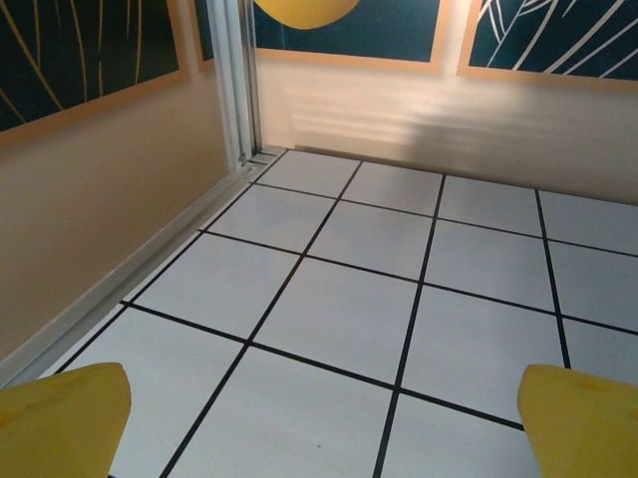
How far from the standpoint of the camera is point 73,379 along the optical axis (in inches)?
3.18

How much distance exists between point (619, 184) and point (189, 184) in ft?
1.605

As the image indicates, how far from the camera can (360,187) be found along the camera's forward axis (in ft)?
1.432

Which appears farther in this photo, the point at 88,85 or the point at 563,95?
the point at 563,95

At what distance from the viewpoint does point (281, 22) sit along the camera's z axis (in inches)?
18.50

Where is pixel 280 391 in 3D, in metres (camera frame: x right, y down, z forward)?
(-0.022, 0.089, 0.233)

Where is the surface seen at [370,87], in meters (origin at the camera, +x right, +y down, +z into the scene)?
(0.064, -0.187, 0.475)

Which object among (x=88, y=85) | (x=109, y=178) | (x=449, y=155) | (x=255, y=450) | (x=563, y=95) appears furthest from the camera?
(x=449, y=155)

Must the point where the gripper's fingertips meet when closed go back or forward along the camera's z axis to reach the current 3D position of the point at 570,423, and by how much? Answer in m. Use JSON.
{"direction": "back", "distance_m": 0.017}

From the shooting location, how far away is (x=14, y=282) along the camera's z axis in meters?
0.290

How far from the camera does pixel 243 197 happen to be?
418 mm

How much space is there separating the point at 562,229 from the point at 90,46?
44.8 cm

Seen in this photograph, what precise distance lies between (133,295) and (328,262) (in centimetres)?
15.5

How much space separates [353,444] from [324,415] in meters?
0.022

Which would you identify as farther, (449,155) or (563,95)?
(449,155)

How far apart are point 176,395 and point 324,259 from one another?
6.16 inches

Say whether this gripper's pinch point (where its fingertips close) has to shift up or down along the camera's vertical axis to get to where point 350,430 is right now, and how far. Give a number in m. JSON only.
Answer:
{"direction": "down", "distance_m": 0.069}

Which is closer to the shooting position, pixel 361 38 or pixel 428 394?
pixel 428 394

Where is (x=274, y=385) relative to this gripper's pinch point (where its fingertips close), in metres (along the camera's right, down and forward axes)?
(-0.027, 0.053, 0.143)

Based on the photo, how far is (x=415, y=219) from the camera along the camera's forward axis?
38.5 centimetres

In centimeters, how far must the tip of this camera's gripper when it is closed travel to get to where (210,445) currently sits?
14.7

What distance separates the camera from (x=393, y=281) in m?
0.313

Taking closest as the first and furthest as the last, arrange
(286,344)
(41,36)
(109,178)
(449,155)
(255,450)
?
(255,450), (286,344), (41,36), (109,178), (449,155)

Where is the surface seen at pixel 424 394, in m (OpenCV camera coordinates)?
(0.063, 0.091, 0.232)

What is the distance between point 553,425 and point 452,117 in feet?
1.425

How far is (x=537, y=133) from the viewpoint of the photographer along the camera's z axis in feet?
1.438

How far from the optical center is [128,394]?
0.095 m
